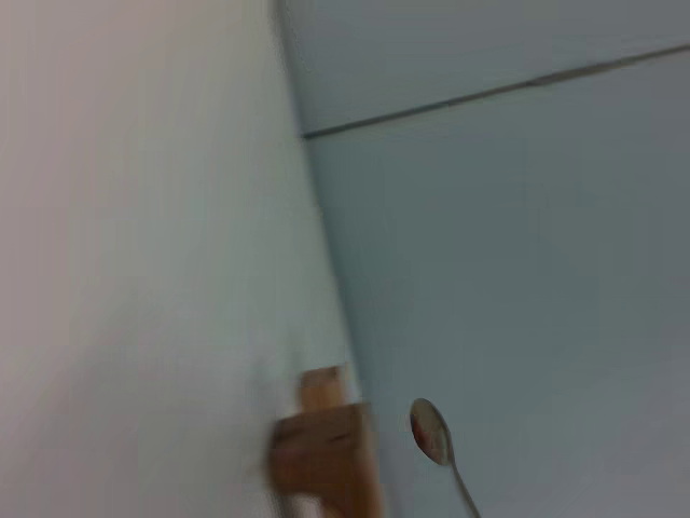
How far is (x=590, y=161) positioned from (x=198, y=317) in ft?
1.189

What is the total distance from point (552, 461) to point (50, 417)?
0.517m

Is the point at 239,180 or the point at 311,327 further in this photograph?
the point at 311,327

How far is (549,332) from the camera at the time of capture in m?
0.499

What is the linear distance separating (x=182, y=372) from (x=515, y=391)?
42.1 centimetres

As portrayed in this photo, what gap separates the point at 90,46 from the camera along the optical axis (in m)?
0.132

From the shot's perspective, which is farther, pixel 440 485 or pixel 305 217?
pixel 440 485

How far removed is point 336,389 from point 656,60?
0.316 metres

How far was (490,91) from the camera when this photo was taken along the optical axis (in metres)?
0.434

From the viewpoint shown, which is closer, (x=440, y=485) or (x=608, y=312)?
(x=608, y=312)

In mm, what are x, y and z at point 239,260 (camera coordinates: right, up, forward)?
(-32, 0, 212)

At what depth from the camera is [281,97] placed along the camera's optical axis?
1.269ft

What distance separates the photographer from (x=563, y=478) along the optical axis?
0.547m

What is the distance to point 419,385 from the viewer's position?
52.3 cm

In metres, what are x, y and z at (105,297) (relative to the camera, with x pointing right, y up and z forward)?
(-0.041, -0.006, 0.116)

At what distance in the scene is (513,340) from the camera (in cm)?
50.3

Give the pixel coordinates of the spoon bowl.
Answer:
(431, 432)

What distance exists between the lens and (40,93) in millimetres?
109
